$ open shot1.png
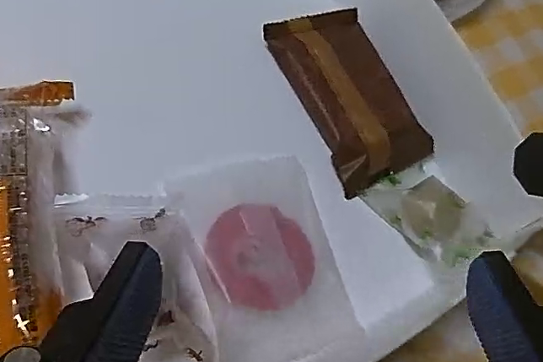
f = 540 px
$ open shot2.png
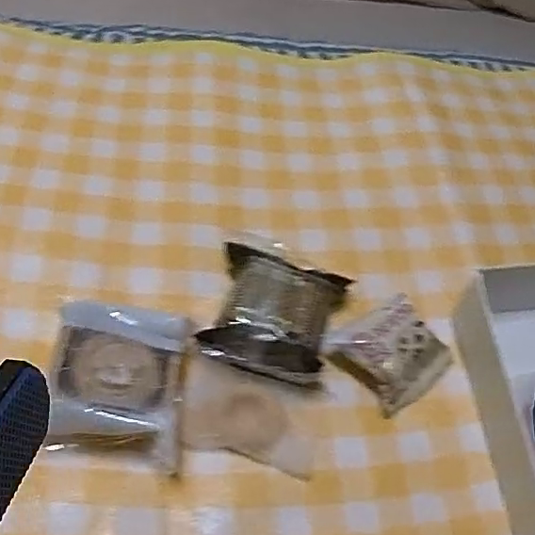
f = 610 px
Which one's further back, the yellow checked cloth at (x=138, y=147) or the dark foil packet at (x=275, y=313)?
The yellow checked cloth.
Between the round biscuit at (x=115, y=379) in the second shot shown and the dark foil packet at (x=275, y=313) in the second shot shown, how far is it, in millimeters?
Approximately 102 mm.
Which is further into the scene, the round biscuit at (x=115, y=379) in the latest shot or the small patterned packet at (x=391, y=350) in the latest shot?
The small patterned packet.
